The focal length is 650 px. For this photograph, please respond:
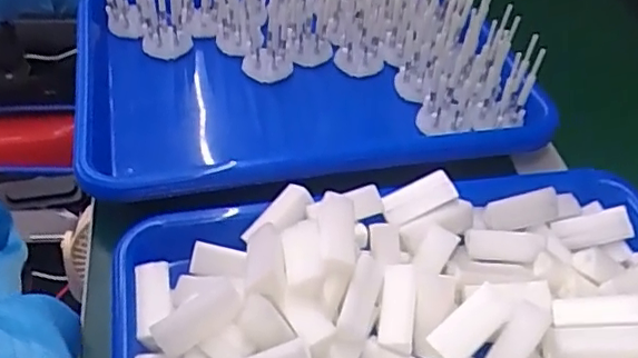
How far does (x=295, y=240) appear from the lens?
0.35 meters

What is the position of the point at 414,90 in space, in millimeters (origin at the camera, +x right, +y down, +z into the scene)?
(71, -65, 480)

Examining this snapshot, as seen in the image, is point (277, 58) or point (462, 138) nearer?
point (462, 138)

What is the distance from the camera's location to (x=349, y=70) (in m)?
0.50

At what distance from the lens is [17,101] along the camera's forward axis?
91.7 cm

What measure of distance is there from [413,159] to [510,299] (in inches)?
4.79

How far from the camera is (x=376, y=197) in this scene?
384 millimetres

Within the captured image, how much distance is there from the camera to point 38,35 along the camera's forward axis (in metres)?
0.99

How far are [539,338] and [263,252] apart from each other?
148 mm

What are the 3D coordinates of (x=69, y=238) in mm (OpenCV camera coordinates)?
(-256, 61, 664)

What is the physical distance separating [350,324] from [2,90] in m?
0.79

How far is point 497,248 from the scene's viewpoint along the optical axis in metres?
0.38

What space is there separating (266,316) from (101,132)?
194 millimetres

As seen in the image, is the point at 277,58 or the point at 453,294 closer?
the point at 453,294

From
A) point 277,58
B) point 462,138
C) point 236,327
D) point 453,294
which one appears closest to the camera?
point 236,327

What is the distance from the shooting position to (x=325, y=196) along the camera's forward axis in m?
0.37

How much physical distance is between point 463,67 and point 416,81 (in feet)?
0.12

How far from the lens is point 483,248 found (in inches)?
15.13

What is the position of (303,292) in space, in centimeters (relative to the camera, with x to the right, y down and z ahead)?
(-0.8, 5.7, 32.9)

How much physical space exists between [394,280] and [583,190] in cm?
15.7

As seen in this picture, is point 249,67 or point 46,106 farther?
point 46,106

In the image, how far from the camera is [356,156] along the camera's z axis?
408 mm

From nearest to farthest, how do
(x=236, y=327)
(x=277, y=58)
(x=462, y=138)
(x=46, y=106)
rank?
(x=236, y=327) → (x=462, y=138) → (x=277, y=58) → (x=46, y=106)
